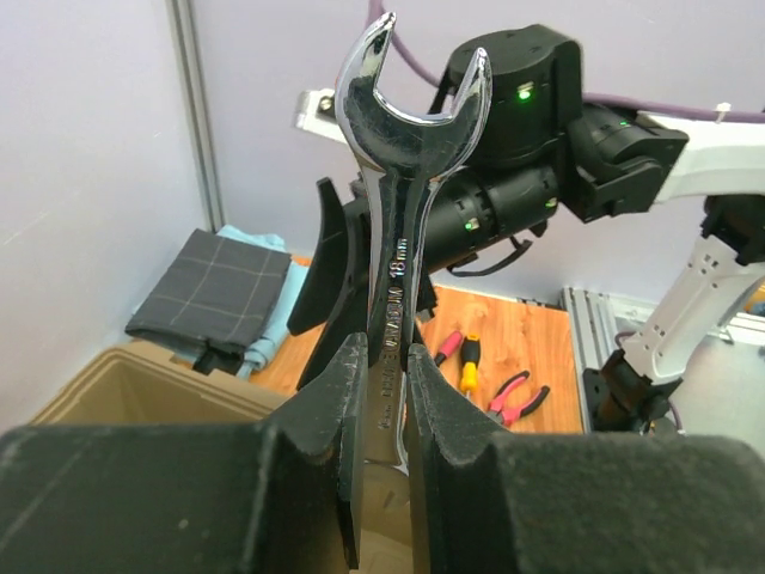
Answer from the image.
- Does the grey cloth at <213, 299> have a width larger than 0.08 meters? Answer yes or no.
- Yes
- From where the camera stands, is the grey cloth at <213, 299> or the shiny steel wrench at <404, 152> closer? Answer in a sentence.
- Between the grey cloth at <213, 299> and the shiny steel wrench at <404, 152>, the one closer to the camera is the shiny steel wrench.
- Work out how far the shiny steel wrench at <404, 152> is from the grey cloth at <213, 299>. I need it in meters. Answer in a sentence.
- The distance separating the shiny steel wrench at <404, 152> and the grey cloth at <213, 299> is roughly 0.695 meters.
